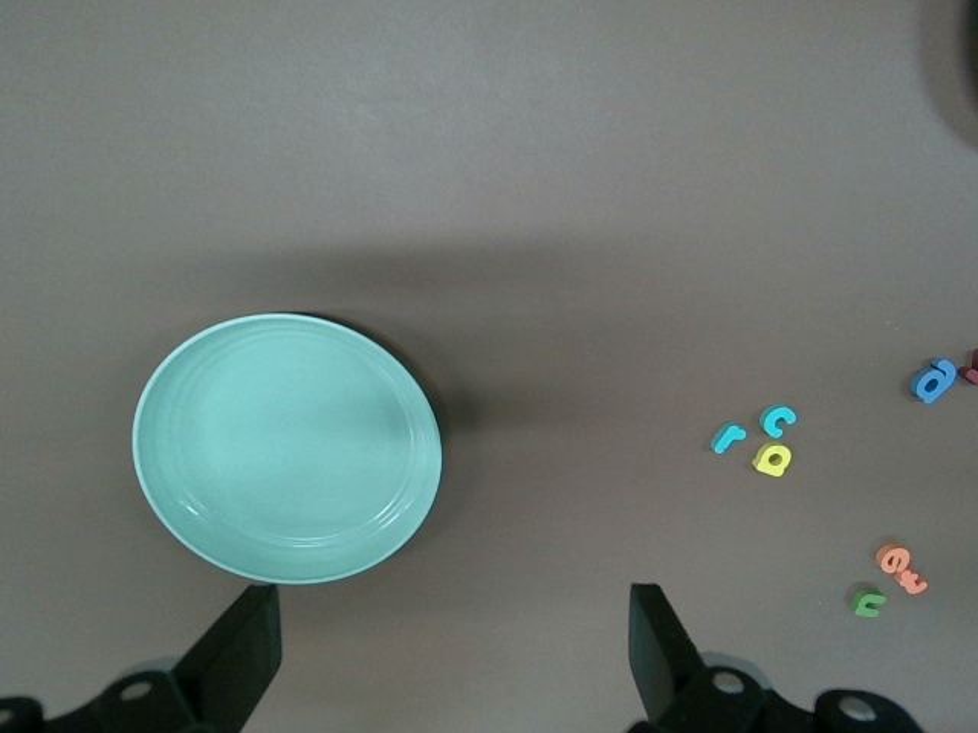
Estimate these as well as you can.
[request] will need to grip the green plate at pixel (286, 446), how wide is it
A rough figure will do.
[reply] Around 20 centimeters
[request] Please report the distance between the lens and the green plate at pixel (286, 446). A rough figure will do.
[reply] Around 41 centimeters
